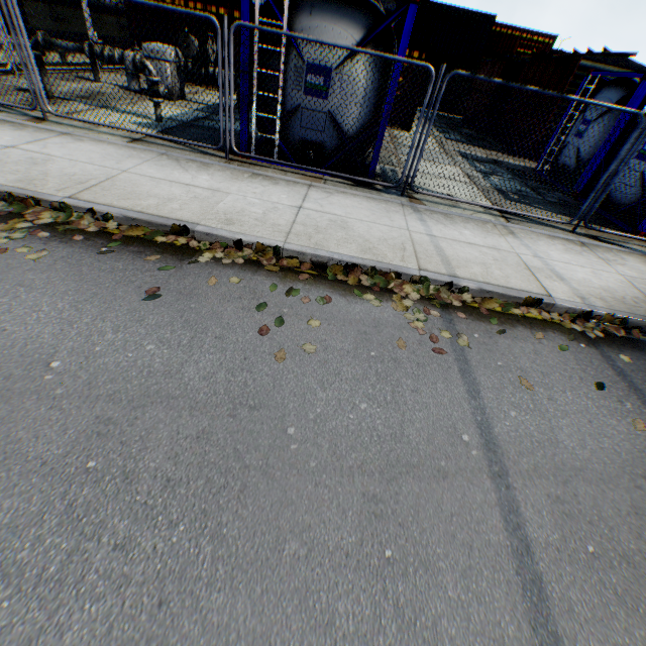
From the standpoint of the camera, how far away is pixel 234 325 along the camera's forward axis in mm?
3244

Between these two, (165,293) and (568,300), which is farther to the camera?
(568,300)

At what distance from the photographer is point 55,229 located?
158 inches

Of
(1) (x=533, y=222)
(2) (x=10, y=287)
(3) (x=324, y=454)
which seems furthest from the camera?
(1) (x=533, y=222)

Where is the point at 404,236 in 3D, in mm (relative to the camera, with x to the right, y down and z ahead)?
(1312, -1393, 5215)

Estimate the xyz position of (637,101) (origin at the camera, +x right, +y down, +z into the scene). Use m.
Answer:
(8.05, -5.68, 8.27)

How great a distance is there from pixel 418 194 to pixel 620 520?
6.48 m

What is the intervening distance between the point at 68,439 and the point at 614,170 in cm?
906

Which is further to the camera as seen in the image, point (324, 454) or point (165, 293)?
point (165, 293)

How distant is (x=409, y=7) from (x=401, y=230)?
12.0 feet

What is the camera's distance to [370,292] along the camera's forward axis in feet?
13.6

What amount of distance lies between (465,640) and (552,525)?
1039 mm

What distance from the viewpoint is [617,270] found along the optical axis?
5.70m

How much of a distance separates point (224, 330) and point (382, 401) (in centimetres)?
164

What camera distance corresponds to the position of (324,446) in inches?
94.8

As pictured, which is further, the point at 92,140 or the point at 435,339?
the point at 92,140

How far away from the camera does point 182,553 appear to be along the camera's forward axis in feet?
5.84

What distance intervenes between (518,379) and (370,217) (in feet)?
11.5

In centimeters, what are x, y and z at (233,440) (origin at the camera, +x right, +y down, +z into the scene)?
(-64, 85, 232)

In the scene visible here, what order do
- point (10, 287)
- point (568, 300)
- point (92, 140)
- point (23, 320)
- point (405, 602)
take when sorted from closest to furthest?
point (405, 602), point (23, 320), point (10, 287), point (568, 300), point (92, 140)

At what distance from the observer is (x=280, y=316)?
3443mm

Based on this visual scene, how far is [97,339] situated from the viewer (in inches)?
111

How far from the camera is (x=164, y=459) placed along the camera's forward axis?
2.14 metres
